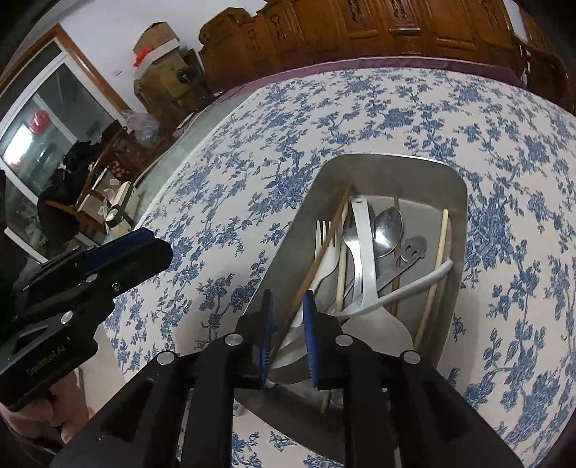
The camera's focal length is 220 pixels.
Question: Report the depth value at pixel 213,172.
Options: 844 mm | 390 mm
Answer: 390 mm

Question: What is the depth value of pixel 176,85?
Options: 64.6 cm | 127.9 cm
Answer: 127.9 cm

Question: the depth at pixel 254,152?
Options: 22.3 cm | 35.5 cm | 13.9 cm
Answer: 35.5 cm

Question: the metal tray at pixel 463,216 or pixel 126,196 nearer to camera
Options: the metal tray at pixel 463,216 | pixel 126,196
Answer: the metal tray at pixel 463,216

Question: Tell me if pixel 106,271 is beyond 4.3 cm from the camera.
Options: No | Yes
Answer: Yes

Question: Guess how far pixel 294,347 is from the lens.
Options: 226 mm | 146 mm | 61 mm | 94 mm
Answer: 146 mm

